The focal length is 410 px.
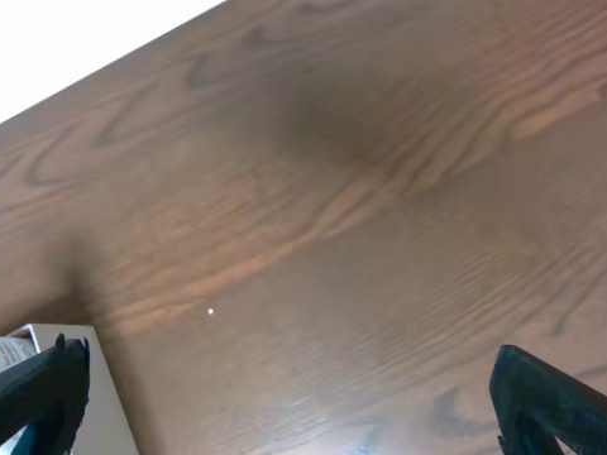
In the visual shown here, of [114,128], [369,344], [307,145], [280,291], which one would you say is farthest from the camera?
[114,128]

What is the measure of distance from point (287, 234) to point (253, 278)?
0.194 feet

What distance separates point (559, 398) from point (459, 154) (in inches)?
15.51

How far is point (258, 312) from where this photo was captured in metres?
0.42

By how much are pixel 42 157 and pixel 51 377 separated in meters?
0.54

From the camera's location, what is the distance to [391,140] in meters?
0.45

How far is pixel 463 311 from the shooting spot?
15.53 inches

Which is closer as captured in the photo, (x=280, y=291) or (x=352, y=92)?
(x=280, y=291)

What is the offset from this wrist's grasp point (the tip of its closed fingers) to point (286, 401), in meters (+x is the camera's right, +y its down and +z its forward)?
(-0.013, 0.134, 0.301)

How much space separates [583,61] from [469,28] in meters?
0.12

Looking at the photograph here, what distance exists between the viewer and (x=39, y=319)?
1.496 feet

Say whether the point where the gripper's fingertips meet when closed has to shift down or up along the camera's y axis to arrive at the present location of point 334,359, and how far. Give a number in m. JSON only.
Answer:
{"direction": "down", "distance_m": 0.094}

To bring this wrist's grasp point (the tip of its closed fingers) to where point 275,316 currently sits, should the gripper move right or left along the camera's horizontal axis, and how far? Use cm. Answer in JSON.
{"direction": "left", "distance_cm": 2.6}

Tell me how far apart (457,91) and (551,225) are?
0.562 feet

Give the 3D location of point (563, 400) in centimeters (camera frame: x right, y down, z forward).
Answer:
(4.5, 3.0, 7.3)

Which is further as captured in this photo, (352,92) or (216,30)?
(216,30)

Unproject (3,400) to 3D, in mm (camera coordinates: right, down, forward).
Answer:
(-51, 29, 67)

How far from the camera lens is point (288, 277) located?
42.7 cm

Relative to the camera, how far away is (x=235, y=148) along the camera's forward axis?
476mm

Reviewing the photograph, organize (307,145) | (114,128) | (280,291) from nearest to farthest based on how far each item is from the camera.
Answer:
(280,291) < (307,145) < (114,128)

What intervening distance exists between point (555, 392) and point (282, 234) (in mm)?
372

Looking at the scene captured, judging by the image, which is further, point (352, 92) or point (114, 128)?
point (114, 128)

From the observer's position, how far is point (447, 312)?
1.300 ft

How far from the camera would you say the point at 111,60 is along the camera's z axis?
53.9 cm

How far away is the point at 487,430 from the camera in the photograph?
1.201ft

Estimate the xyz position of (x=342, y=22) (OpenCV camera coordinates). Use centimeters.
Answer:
(4.7, -25.1, 50.0)

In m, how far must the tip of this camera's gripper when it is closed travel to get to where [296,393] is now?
0.33
